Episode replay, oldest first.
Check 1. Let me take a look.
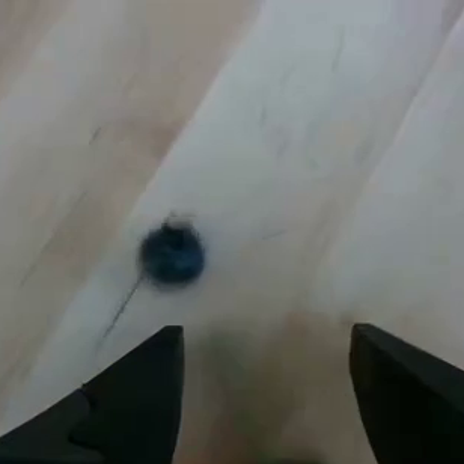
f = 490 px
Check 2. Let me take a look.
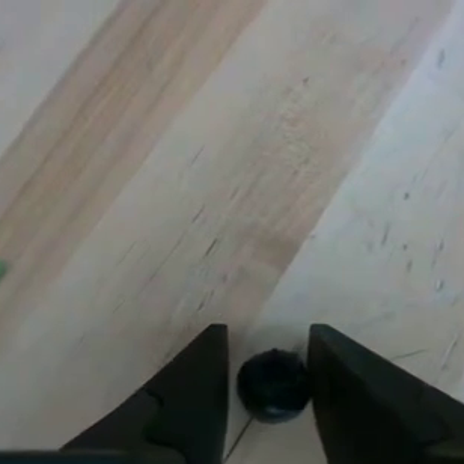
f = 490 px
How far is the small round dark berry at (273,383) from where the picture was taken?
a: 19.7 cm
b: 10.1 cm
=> b
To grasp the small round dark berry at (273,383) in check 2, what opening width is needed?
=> 1.5 cm
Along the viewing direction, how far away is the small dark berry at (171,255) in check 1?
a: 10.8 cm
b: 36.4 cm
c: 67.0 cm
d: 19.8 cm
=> a
